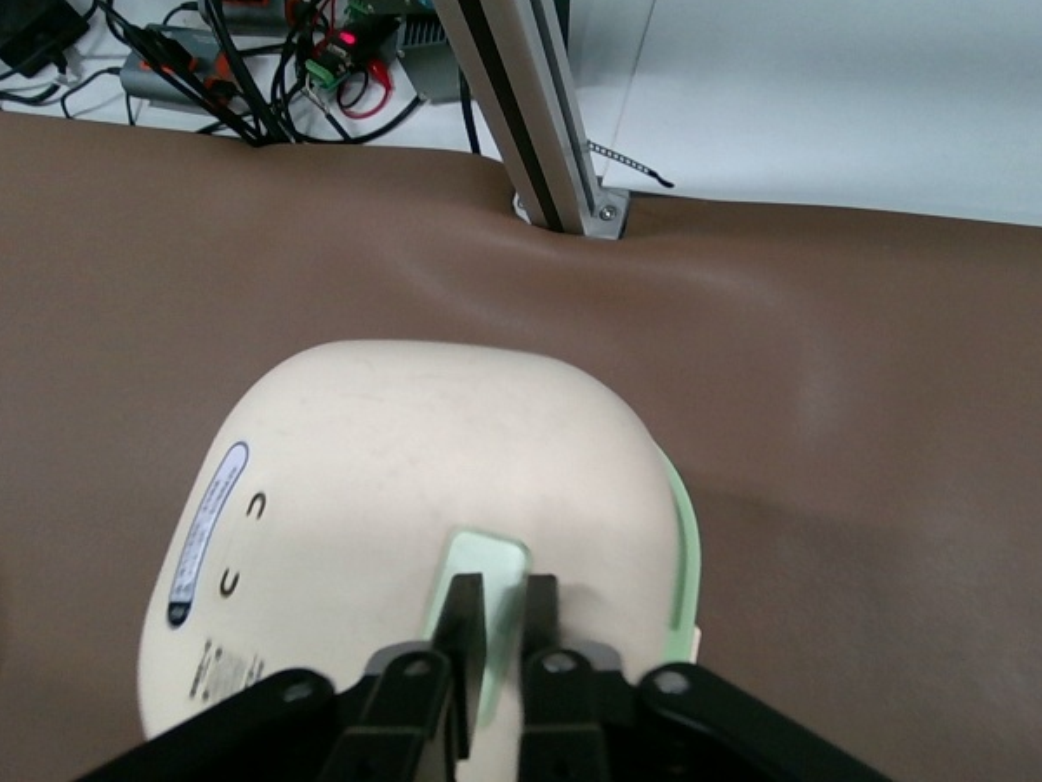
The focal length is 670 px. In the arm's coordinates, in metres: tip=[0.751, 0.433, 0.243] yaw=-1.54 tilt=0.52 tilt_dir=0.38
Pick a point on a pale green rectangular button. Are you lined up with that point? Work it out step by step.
Pale green rectangular button: at (485, 560)
Going straight down, the gripper lands at: (520, 596)
Error right in the picture ≈ -0.010 m
Error up in the picture ≈ 0.009 m
Picture right, in the arm's axes = (cos(yaw), sin(yaw)) = (cos(-1.54), sin(-1.54)) = (0.031, -1.000)
Picture up, in the arm's axes = (-sin(yaw), cos(yaw)) = (1.000, 0.031)
Move = error right × picture right + error up × picture up = -0.010 × (0.031, -1.000) + 0.009 × (1.000, 0.031) = (0.009, 0.010) m
Target = tip + move = (0.751, 0.433) + (0.009, 0.010) = (0.760, 0.443) m
Length of the move = √(0.009² + 0.010²) = 0.013 m
Lined up (within 0.02 m)? 0.013 < 0.02, so yes
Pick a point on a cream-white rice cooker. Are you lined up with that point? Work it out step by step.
Cream-white rice cooker: at (391, 471)
Going straight down, the gripper lands at: (520, 596)
Error right in the picture ≈ -0.038 m
Error up in the picture ≈ 0.034 m
Picture right, in the arm's axes = (cos(yaw), sin(yaw)) = (cos(-1.54), sin(-1.54)) = (0.031, -1.000)
Picture up, in the arm's axes = (-sin(yaw), cos(yaw)) = (1.000, 0.031)
Move = error right × picture right + error up × picture up = -0.038 × (0.031, -1.000) + 0.034 × (1.000, 0.031) = (0.033, 0.039) m
Target = tip + move = (0.751, 0.433) + (0.033, 0.039) = (0.784, 0.472) m
Length of the move = √(0.033² + 0.039²) = 0.051 m
Lined up (within 0.02 m)? 0.051 ≥ 0.02, so no
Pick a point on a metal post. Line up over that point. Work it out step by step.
Metal post: at (530, 89)
Going straight down, the gripper lands at: (520, 596)
Error right in the picture ≈ -0.016 m
Error up in the picture ≈ 0.236 m
Picture right, in the arm's axes = (cos(yaw), sin(yaw)) = (cos(-1.54), sin(-1.54)) = (0.031, -1.000)
Picture up, in the arm's axes = (-sin(yaw), cos(yaw)) = (1.000, 0.031)
Move = error right × picture right + error up × picture up = -0.016 × (0.031, -1.000) + 0.236 × (1.000, 0.031) = (0.236, 0.023) m
Target = tip + move = (0.751, 0.433) + (0.236, 0.023) = (0.987, 0.456) m
Length of the move = √(0.236² + 0.023²) = 0.237 m
Lined up to begin with (within 0.02 m)? 0.237 ≥ 0.02, so no
